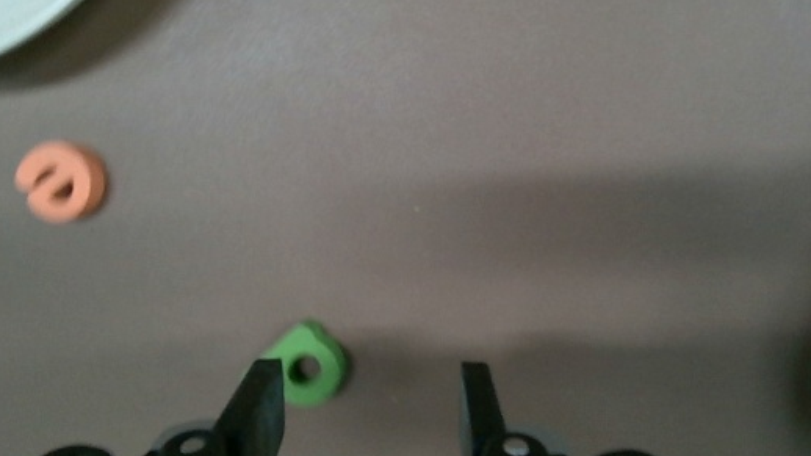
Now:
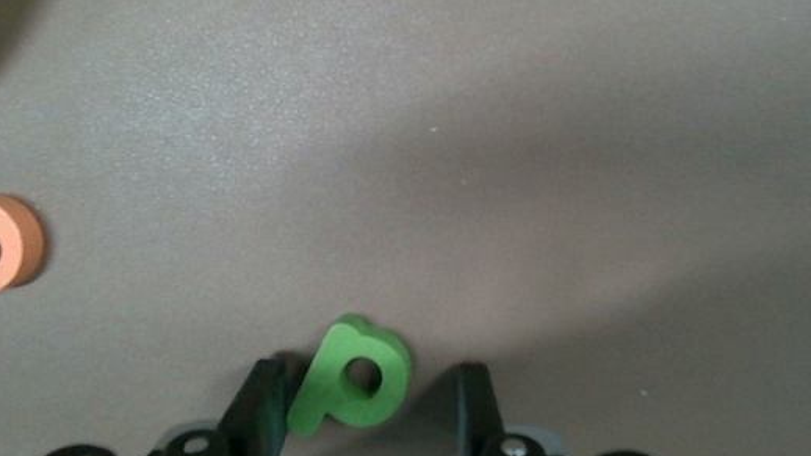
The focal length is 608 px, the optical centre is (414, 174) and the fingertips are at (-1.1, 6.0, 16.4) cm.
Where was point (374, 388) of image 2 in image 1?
[313, 378]
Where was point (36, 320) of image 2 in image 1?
[83, 255]
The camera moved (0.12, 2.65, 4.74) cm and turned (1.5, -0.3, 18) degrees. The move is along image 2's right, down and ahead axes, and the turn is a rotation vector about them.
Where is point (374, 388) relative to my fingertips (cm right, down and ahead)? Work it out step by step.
In image 1: (313, 378)
Lens distortion: small
Corrected for the turn = (313, 378) rotated by (-1.5, 0.3, -18) degrees = (386, 417)
Disparity in y = 417 - 388 = 29 px
Pixels from centre = 417 - 174 = 243 px
Depth = (focal length × move down - pixels from centre × move ahead) / disparity = (608 × 2.65 - 243 × 4.74) / 29 = (1611.2 - 1151.82) / 29 = 459.38 / 29 = 15.8 cm
Right of the camera = (x - centre x) × depth / focal length = (374 - 414) × 15.8 / 608 = -1.0 cm
Down from the camera = (y - centre y) × depth / focal length = (388 - 174) × 15.8 / 608 = 5.6 cm
Offset = (right, down, depth) - fingertips = (-1.0, 5.6, 15.8) - (-1.1, 6.0, 16.4) = (0.1, -0.4, -0.6) cm
Between the fingers? yes
